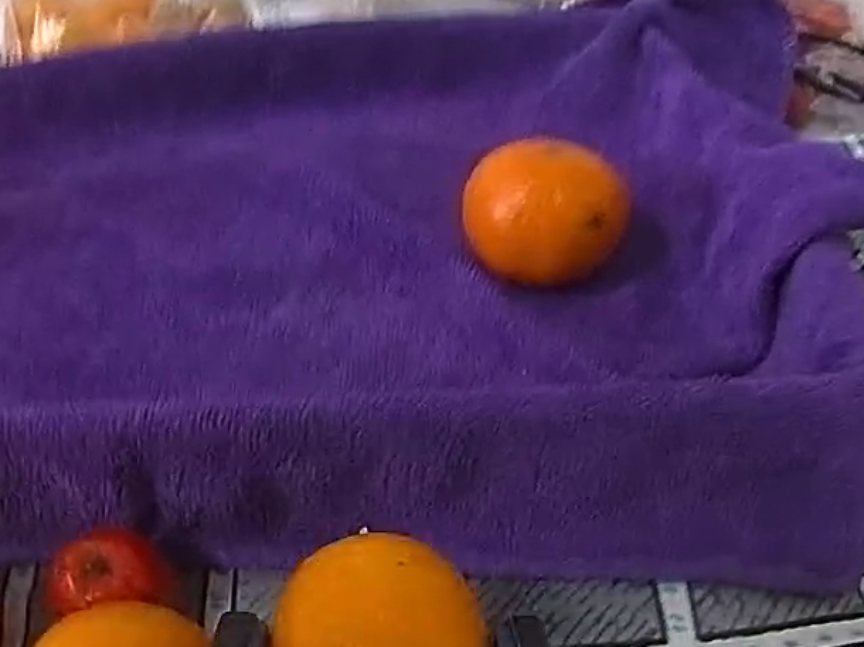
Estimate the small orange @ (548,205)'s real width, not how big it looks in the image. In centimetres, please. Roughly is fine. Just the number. 4
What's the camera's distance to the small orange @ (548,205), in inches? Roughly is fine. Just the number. 8
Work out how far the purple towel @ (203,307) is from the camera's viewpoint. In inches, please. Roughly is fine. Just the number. 9
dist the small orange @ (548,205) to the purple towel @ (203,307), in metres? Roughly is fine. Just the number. 0.09
